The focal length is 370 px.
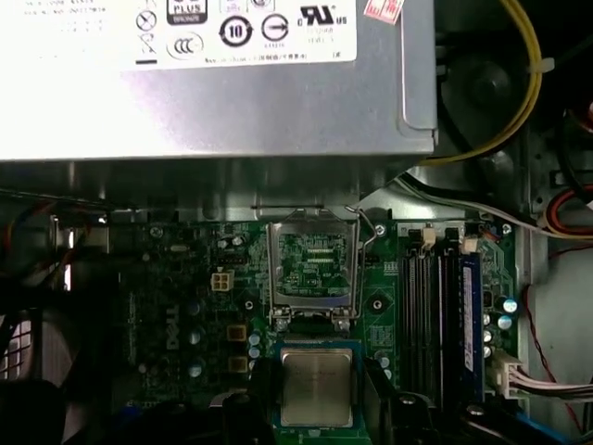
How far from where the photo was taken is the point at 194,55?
0.250ft

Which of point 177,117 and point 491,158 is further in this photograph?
point 491,158

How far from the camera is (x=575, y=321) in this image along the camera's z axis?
22.0 cm

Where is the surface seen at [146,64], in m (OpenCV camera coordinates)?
(-0.032, -0.034, 0.077)

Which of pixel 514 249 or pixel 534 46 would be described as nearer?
pixel 534 46

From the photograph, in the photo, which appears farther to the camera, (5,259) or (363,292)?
(363,292)

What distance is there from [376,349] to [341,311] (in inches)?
1.24

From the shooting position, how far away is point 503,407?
0.641 feet

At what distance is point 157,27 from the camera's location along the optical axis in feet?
0.25

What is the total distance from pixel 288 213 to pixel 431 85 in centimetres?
15.1

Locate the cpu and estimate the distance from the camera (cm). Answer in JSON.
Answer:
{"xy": [317, 384], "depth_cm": 15.1}

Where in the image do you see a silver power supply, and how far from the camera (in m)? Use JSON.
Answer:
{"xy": [214, 83], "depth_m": 0.076}

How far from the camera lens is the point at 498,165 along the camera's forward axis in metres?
0.22

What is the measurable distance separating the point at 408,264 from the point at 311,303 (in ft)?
0.20

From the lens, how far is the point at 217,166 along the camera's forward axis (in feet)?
0.29

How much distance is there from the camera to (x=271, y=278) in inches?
8.03

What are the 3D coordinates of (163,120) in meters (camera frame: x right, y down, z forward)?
(-0.028, -0.022, 0.076)

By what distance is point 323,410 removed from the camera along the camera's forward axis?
0.15 metres

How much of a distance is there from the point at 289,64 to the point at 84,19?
4.5cm
